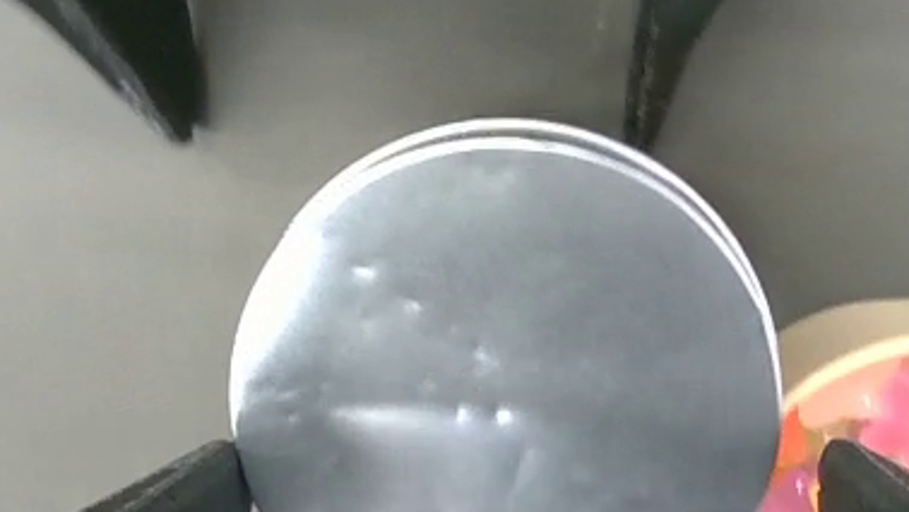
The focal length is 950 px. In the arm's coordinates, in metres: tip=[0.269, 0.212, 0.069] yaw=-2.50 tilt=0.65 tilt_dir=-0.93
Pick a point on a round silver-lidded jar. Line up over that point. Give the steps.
Round silver-lidded jar: at (506, 388)
Where the gripper would land: (534, 470)
Error right in the image ≈ -0.004 m
Error up in the image ≈ 0.016 m
Image right, in the arm's axes = (cos(yaw), sin(yaw)) = (cos(-2.50), sin(-2.50)) = (-0.801, -0.598)
Image up, in the arm's axes = (-sin(yaw), cos(yaw)) = (0.598, -0.801)
Move = error right × image right + error up × image up = -0.004 × (-0.801, -0.598) + 0.016 × (0.598, -0.801) = (0.013, -0.010) m
New position = tip + move = (0.269, 0.212) + (0.013, -0.010) = (0.282, 0.202) m
Length of the move = √(0.013² + (-0.010)²) = 0.016 m
Lined up to begin with (within 0.02 m)? 0.016 < 0.02, so yes
